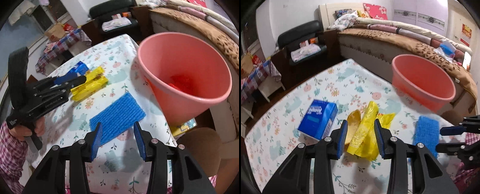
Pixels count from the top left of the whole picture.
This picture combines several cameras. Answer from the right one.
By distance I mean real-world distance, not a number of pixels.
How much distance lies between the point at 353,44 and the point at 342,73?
820mm

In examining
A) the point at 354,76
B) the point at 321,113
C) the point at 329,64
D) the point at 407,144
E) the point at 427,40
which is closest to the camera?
the point at 407,144

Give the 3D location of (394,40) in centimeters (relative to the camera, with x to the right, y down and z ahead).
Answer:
(24.5, -41.3, 53.2)

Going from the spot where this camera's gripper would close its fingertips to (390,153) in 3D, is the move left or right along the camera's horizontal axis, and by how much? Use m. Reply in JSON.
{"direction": "right", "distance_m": 0.024}

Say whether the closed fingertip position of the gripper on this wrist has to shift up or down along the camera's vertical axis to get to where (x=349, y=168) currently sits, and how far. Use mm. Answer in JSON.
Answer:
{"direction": "down", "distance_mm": 71}

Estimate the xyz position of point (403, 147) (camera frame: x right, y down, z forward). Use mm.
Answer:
(36, 41, 63)

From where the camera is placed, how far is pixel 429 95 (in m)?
0.148

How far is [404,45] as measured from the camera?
1.608 feet

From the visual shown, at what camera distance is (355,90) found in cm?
21.5

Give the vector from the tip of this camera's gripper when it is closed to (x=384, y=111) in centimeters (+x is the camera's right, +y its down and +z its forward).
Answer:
(4.7, -0.9, 4.4)

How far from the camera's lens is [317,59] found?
99.4 cm

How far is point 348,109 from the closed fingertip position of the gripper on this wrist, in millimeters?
58

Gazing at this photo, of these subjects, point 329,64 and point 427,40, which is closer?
point 427,40

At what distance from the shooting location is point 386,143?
0.243ft

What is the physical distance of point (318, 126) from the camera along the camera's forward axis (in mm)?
130

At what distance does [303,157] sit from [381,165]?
11.2 centimetres

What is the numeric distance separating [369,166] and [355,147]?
0.143ft

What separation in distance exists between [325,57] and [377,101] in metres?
1.137

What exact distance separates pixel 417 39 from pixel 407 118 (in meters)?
0.786

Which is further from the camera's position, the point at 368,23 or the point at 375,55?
the point at 368,23

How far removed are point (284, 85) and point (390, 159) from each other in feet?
4.374

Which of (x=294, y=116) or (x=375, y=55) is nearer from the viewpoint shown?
(x=294, y=116)

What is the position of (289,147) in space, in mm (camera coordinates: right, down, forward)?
(-142, 98, 123)

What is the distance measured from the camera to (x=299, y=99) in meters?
0.200

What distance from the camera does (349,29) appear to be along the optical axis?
3.253 feet

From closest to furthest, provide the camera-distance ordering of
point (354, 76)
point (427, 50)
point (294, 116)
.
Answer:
point (294, 116) < point (354, 76) < point (427, 50)

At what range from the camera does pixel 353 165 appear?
113 mm
